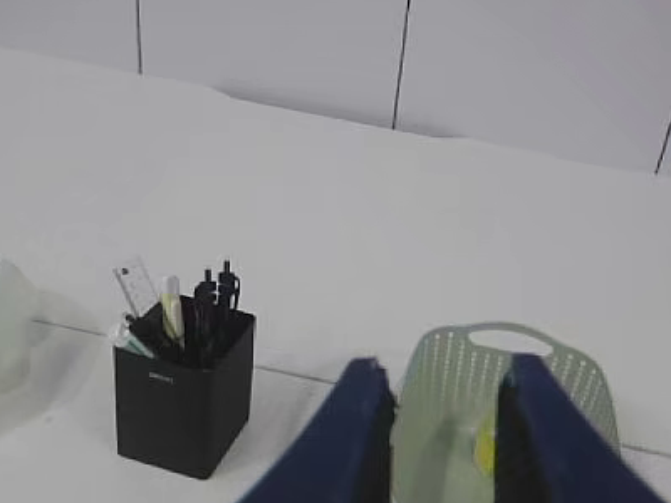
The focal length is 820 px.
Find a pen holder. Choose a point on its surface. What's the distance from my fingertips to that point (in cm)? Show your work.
Where the fingertips would meet: pixel (440, 379), depth ≈ 12.1 cm
Pen holder: pixel (182, 414), depth ≈ 58.2 cm
Forward = object depth − fingertip depth = 58.2 − 12.1 = 46.1 cm
Right of the fingertips ≈ -18.6 cm
Down from the fingertips ≈ 12.1 cm
Straight-line distance = √(forward² + right² + down²) = √(46.1² + (-18.6)² + 12.1²) = 51.2 cm
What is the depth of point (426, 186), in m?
1.071
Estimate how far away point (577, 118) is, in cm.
117.9
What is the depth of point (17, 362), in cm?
68.3
